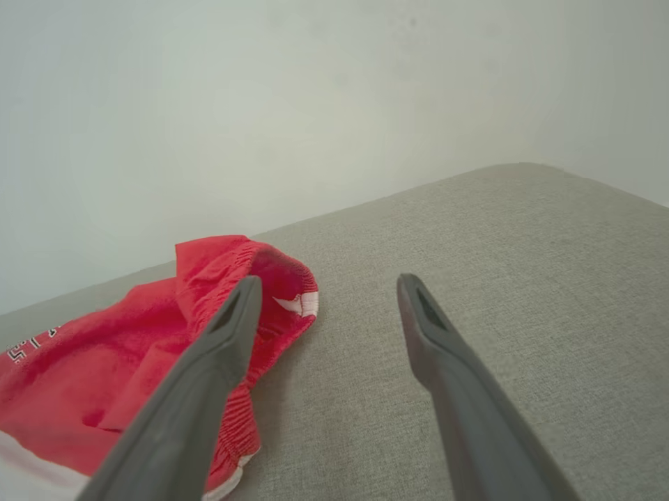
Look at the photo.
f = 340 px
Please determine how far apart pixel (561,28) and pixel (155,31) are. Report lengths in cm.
roughly 63.5 centimeters
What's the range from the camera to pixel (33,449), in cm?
roughly 18.2 centimeters
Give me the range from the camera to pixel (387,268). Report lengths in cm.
roughly 30.4 centimeters
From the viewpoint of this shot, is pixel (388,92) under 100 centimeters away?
yes
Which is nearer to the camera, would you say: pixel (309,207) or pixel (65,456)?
pixel (65,456)
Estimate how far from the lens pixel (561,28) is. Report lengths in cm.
roughly 55.6 centimeters
